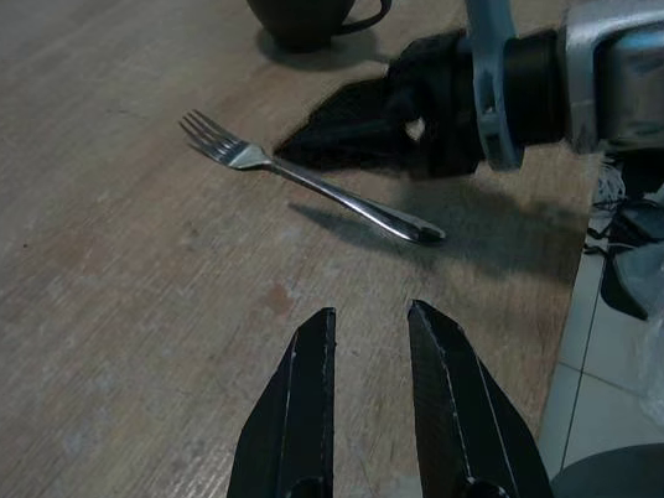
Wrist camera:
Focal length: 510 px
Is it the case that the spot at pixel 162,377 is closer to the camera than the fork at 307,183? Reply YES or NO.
YES
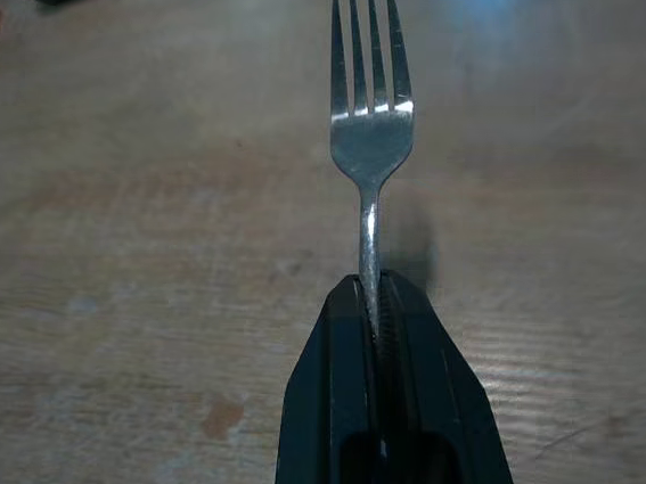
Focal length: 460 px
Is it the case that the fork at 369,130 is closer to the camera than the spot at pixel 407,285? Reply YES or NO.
NO
